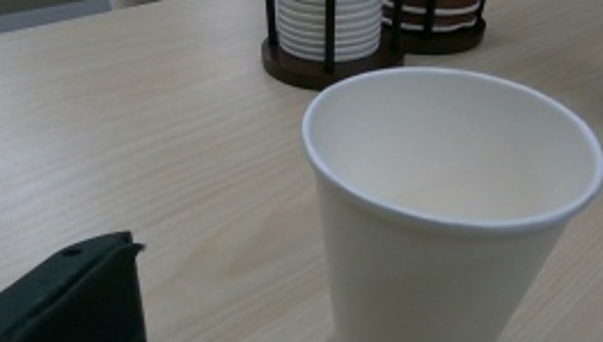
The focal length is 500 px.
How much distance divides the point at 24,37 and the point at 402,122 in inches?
15.19

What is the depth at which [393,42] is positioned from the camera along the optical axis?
374mm

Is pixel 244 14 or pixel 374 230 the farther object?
pixel 244 14

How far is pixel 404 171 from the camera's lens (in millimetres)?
165

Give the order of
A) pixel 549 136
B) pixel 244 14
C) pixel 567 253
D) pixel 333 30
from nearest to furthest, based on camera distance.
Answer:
pixel 549 136 < pixel 567 253 < pixel 333 30 < pixel 244 14

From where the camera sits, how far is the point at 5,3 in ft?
4.821

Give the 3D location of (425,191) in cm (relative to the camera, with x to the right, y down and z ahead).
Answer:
(4.2, 0.7, 16.7)

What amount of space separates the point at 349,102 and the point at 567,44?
351 millimetres

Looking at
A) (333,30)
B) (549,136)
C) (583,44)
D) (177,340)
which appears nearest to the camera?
(549,136)

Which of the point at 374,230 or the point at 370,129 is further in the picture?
the point at 370,129

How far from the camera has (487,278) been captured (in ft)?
0.367

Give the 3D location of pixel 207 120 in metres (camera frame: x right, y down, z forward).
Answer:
(-0.057, -0.030, 0.316)

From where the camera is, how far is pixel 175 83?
1.177 ft

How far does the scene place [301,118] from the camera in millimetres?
318

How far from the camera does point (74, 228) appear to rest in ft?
0.771

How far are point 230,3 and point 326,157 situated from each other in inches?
15.70

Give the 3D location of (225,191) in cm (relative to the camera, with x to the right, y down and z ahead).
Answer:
(-3.8, 1.1, 25.7)

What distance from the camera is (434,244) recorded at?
0.105 m

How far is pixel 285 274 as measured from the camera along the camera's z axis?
20.9 cm

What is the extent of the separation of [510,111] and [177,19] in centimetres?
38.2

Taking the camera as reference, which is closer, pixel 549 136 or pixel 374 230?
pixel 374 230

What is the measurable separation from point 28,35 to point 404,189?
39.2cm

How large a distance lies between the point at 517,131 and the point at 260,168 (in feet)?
0.505
